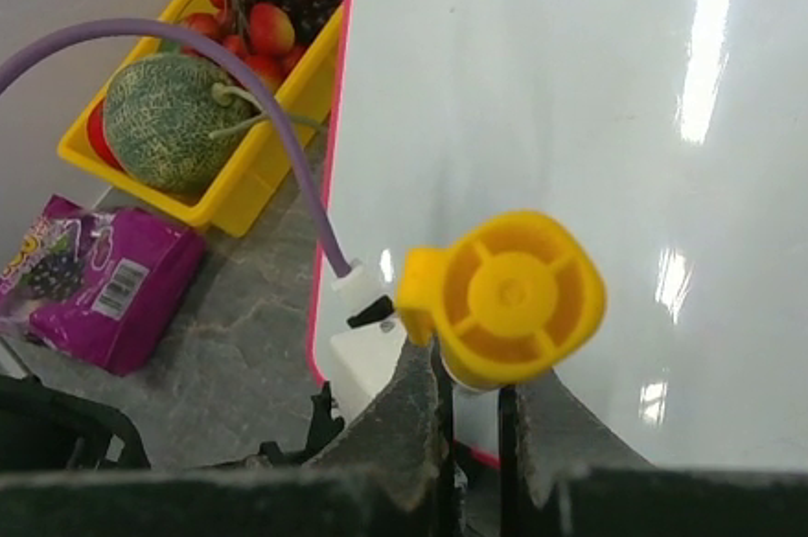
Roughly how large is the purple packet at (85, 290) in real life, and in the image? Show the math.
Physical span ≈ 12.7 cm
Endpoints: (57, 347), (127, 208)
Span in pixels = √((127 − 57)² + (347 − 208)²) = 156 px
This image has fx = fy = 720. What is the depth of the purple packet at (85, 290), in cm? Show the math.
Distance from the camera = focal length × physical span ÷ span in pixels = 720 × 12.7 ÷ 156 = 58.6 cm
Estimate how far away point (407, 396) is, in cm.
10.4
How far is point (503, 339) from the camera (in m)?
0.071
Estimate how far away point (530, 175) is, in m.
0.382
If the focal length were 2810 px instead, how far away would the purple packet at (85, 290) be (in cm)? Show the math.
Distance from the camera = focal length × physical span ÷ span in pixels = 2810 × 12.7 ÷ 156 = 228.8 cm
